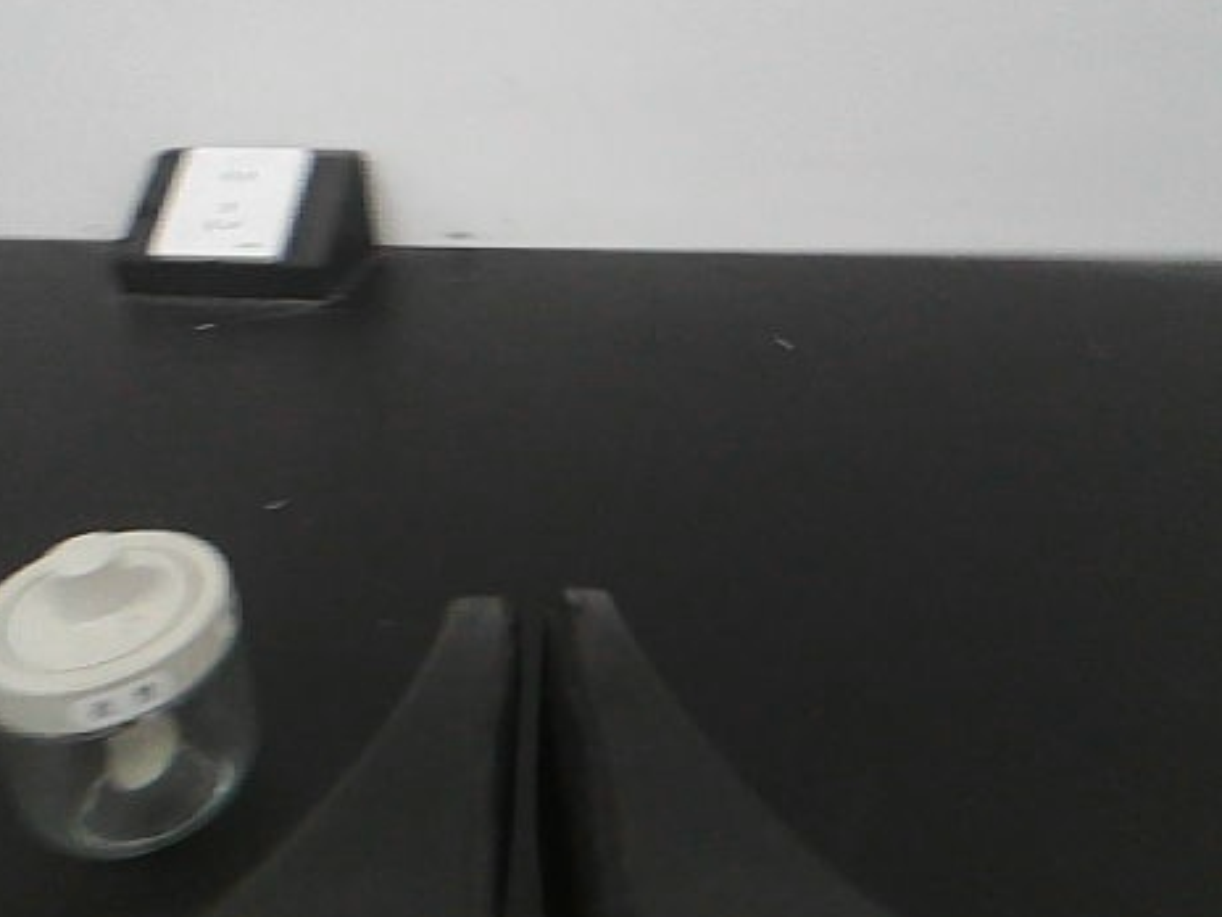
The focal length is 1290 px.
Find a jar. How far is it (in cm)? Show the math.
Pixel: (104, 665)
Edge pixels: (71, 542), (171, 842)
Apparent size = sqrt((171 - 71)**2 + (842 - 542)**2) = 316 px
True size ~ 10.4 cm
Depth = focal length * true size / apparent size = 1290 * 10.4 / 316 = 42.5 cm
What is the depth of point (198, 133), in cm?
87.4
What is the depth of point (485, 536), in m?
0.572
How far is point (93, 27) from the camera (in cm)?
85.4
